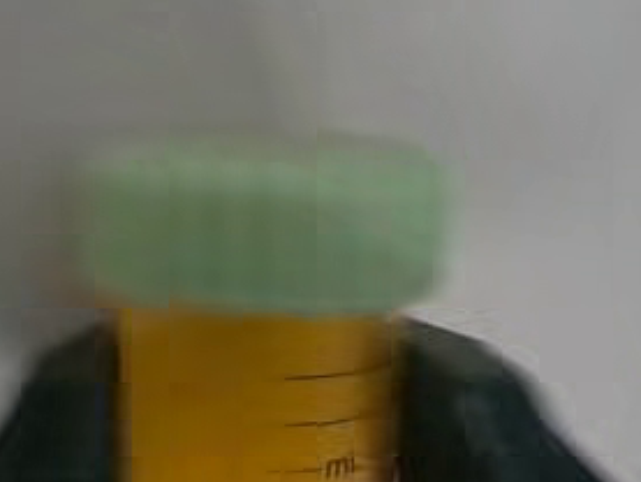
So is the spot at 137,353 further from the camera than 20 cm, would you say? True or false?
false
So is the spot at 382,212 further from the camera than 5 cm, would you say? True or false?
true
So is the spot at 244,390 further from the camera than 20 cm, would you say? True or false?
false
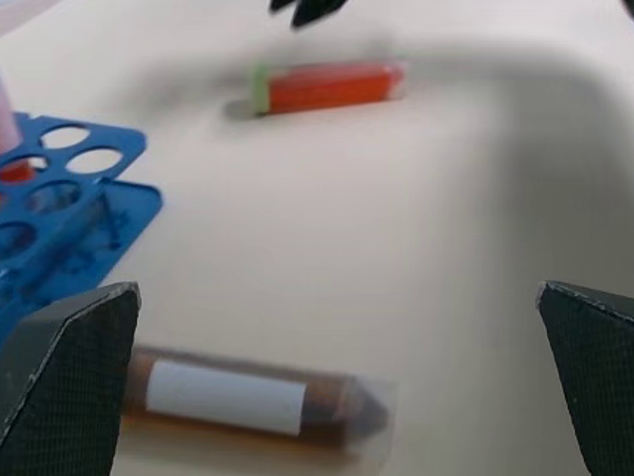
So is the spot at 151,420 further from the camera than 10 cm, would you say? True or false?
true
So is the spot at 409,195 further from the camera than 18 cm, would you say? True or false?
true
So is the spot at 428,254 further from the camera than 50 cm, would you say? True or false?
false
